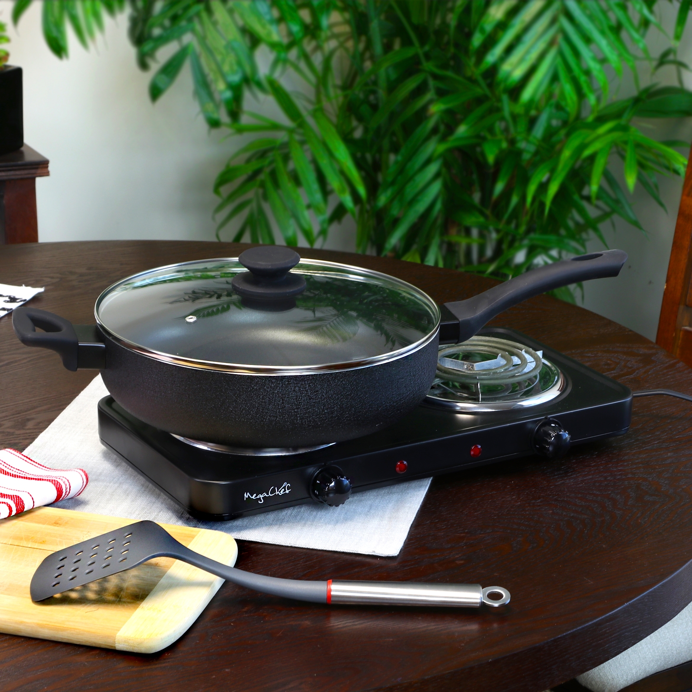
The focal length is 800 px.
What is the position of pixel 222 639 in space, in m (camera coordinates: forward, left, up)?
(0.54, 0.08, -0.20)

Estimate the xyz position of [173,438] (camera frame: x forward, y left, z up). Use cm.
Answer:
(70, 15, -8)

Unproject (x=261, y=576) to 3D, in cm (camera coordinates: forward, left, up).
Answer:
(56, 6, -16)

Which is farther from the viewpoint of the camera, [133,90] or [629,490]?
[133,90]

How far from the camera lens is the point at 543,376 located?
85 cm

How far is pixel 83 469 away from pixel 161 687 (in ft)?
1.01

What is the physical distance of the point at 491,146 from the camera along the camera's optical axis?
6.98 ft

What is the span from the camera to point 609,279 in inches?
110

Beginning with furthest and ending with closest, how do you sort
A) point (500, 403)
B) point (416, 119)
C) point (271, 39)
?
point (416, 119), point (271, 39), point (500, 403)

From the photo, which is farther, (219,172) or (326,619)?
(219,172)

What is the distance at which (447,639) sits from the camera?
0.54m

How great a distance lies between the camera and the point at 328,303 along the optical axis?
708mm

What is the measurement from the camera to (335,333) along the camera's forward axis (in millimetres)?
656

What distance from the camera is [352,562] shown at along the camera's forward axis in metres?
0.62

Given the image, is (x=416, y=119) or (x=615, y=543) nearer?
(x=615, y=543)

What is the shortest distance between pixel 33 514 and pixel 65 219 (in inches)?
94.5

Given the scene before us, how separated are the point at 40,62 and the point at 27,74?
0.18 feet

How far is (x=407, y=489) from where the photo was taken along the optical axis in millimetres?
725

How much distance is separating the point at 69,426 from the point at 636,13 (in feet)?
8.10

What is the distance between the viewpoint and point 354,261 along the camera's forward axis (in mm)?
1438

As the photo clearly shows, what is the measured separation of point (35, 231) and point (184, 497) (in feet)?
5.80

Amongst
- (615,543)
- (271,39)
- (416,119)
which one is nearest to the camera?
(615,543)

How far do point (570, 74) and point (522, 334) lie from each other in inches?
59.7
